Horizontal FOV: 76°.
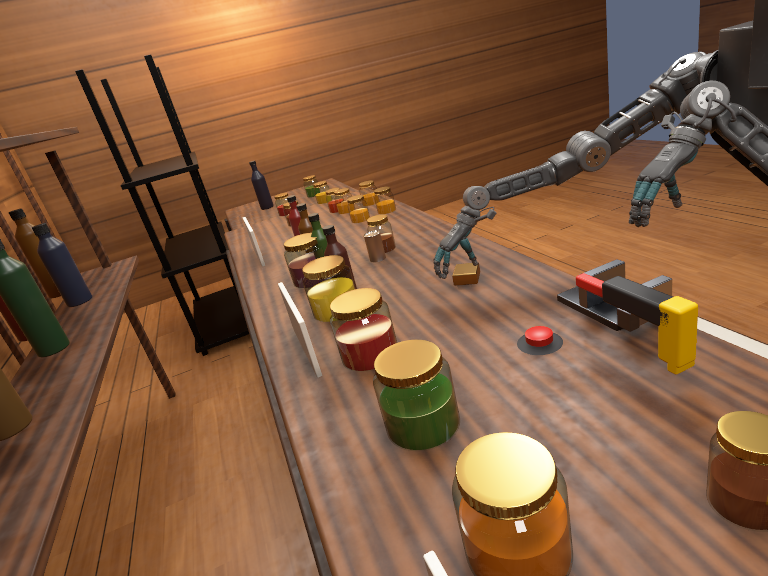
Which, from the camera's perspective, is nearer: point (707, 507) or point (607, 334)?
point (707, 507)

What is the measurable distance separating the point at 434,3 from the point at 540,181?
12.926ft

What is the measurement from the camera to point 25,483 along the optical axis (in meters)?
1.091

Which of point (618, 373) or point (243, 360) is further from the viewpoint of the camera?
point (243, 360)

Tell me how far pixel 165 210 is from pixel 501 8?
377.3 cm

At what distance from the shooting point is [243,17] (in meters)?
4.100

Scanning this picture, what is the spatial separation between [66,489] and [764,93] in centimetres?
184.3

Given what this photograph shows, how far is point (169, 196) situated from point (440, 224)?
10.091 feet

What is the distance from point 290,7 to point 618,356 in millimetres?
4228

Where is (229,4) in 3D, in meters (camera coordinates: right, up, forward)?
(-1.270, 2.331, 4.035)

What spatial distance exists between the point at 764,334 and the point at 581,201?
93.94 inches

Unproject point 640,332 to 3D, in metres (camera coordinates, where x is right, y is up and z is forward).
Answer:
(0.610, -0.106, 1.167)

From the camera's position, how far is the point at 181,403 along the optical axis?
9.543 feet

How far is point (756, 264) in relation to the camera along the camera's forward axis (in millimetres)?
2870

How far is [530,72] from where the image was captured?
519.9cm

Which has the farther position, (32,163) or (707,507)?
(32,163)

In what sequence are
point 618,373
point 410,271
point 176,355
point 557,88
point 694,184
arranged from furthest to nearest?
point 557,88
point 694,184
point 176,355
point 410,271
point 618,373

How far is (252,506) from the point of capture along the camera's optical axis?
6.761 feet

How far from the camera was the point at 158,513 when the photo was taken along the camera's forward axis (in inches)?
84.48

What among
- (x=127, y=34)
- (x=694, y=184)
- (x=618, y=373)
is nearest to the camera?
(x=618, y=373)

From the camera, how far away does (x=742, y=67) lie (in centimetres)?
120.5

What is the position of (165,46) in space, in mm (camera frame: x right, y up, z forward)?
(-1768, 1954, 3971)

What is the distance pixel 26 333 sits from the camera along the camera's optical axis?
4.633ft
